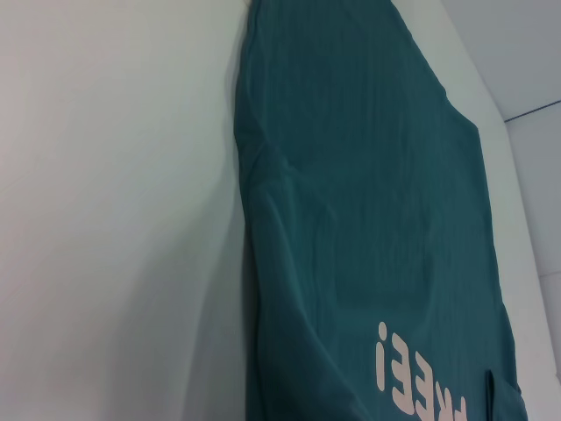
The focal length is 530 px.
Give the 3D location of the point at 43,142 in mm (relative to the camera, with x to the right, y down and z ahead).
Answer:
(-85, -26, 199)

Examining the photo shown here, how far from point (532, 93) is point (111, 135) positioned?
108.9cm

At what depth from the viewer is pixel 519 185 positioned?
1093 mm

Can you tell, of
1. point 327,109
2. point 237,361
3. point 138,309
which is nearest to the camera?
point 138,309

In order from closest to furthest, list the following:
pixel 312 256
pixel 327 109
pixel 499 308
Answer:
pixel 312 256, pixel 327 109, pixel 499 308

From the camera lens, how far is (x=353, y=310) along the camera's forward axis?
0.354m

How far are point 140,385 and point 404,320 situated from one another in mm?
267

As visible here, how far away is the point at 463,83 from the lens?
3.030 ft

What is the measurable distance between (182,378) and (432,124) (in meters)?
0.532

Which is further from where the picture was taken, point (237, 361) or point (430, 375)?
point (430, 375)

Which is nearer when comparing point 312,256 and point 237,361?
point 237,361

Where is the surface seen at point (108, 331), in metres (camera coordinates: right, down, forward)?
(-0.061, 0.043, 0.199)

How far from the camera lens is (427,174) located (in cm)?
58.8

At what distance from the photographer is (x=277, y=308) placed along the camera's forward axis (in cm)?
26.6

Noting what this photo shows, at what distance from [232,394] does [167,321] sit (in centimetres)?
4.9

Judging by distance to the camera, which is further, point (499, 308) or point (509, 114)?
point (509, 114)

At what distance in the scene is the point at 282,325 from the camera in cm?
26.2

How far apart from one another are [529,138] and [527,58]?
173 millimetres

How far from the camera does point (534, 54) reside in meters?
1.035

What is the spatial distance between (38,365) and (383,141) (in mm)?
391

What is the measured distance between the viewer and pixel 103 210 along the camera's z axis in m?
0.213

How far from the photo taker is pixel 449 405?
0.447 meters

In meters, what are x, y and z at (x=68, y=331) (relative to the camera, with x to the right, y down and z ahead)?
(-0.071, 0.041, 0.186)
